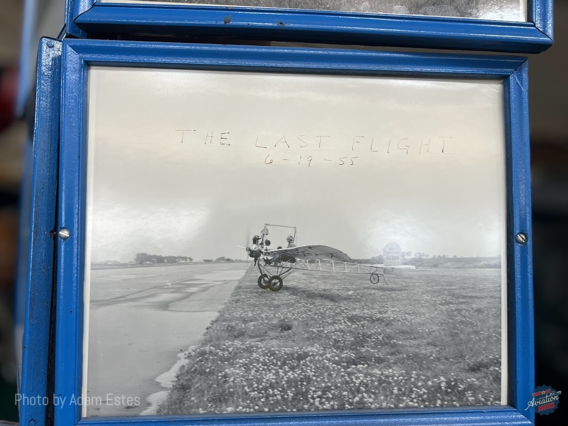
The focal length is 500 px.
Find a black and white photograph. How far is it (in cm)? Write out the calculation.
Location: (293, 243)
Edge pixels: (86, 243), (505, 243)
Span in pixels = 505 − 86 = 419 px
Real span ≈ 25.0 cm
Distance = focal length × real span ÷ span in pixels = 500 × 25.0 ÷ 419 = 29.8 cm
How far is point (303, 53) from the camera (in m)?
0.299
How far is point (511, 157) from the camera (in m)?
0.305
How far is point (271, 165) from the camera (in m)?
0.299
